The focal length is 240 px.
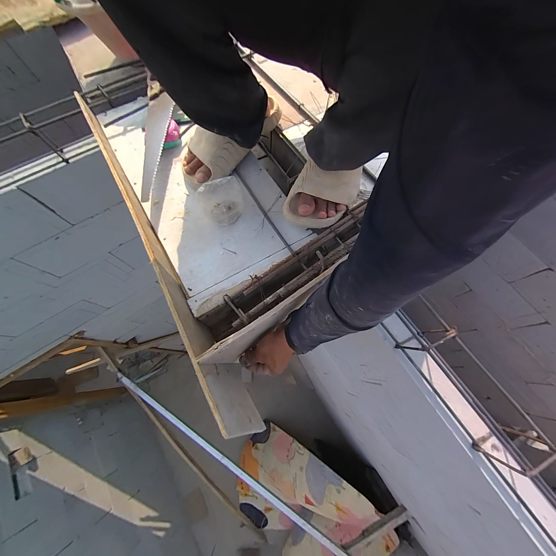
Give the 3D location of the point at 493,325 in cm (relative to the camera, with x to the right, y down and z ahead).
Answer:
(127.8, 28.4, 140.7)

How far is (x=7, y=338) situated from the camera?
3.748 feet

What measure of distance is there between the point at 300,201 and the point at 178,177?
30.6 centimetres

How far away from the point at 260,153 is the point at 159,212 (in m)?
0.357

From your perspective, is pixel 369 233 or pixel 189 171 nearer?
pixel 369 233

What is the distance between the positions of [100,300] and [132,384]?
2.732 ft

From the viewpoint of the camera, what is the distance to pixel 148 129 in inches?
22.08

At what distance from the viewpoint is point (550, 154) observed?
11.6 centimetres

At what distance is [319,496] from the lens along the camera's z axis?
6.450 feet

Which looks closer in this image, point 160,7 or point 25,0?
point 160,7

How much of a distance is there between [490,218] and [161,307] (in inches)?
78.33

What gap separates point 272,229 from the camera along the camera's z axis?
504 mm

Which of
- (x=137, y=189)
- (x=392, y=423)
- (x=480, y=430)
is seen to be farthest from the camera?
(x=392, y=423)

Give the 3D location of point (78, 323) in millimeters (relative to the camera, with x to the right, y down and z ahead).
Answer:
(-1166, 267, 1388)

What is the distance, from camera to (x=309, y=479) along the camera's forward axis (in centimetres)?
210.5

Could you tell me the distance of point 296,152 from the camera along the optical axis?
1.831 feet

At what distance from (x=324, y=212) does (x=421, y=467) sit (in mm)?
863

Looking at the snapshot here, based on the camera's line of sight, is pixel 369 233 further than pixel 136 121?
No

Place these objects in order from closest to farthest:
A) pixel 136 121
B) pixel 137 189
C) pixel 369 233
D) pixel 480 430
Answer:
pixel 369 233 < pixel 480 430 < pixel 137 189 < pixel 136 121

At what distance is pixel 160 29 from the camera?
0.311 metres

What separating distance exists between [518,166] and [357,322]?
0.187 m

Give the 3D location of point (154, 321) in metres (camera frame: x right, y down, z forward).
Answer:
(-1.013, 0.353, 1.943)

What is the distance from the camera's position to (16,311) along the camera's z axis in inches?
41.61
